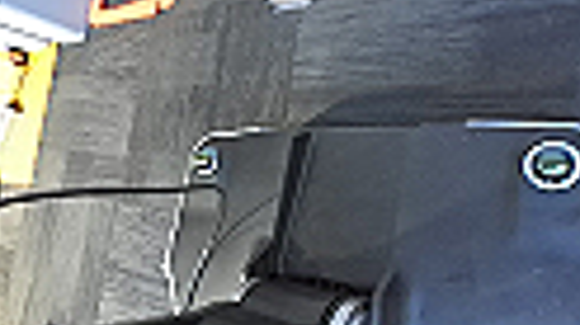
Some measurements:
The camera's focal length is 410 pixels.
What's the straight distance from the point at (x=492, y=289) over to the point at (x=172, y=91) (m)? 1.083
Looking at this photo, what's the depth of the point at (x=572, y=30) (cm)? 72.7
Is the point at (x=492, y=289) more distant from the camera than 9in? Yes
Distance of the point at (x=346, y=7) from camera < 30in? No
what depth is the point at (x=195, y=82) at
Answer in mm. 1241
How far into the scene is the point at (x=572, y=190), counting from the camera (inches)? 18.0
